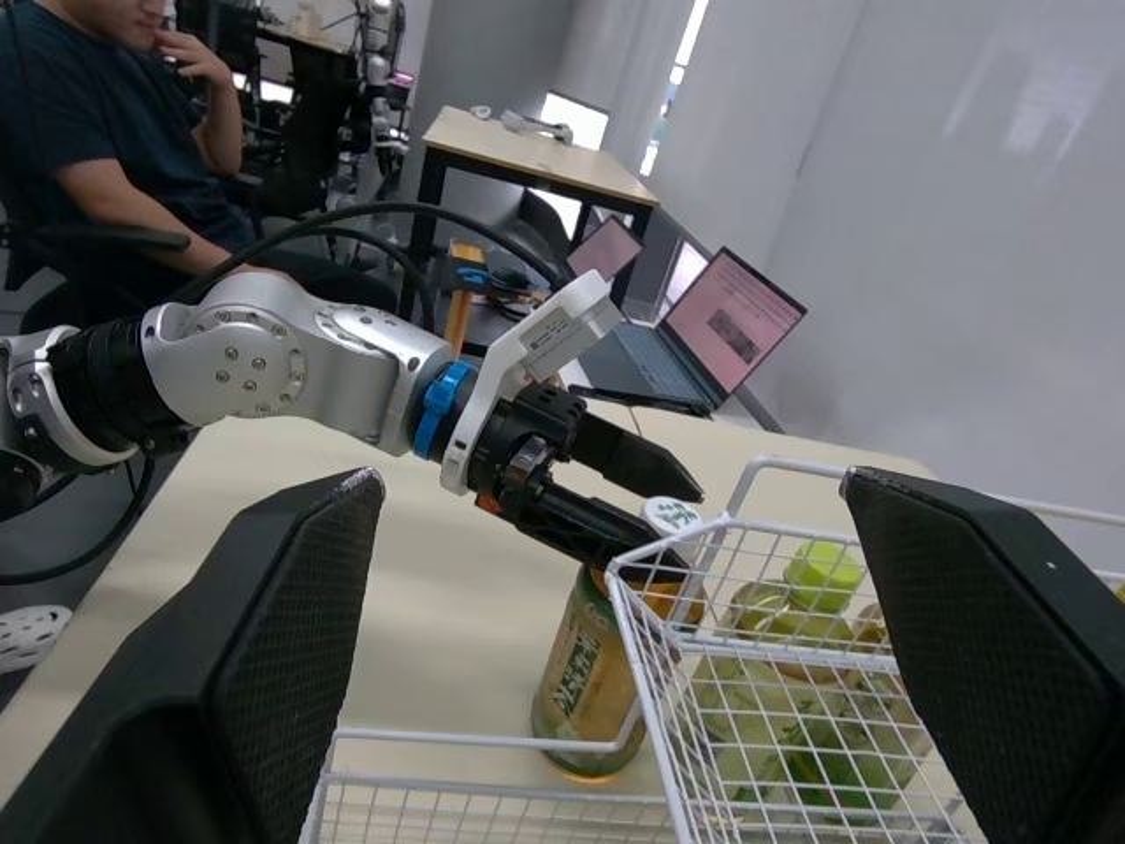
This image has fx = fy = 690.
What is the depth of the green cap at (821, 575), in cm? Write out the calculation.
Real size: about 2.8 cm
Edge pixels: (792, 561), (853, 591)
Size in pixels = sqrt((853 - 792)^2 + (591 - 561)^2) = 68 px
Distance = focal length * real size / size in pixels = 690 * 2.8 / 68 = 28.4 cm
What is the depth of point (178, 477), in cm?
46.2
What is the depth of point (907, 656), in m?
0.086
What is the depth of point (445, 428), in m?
0.310
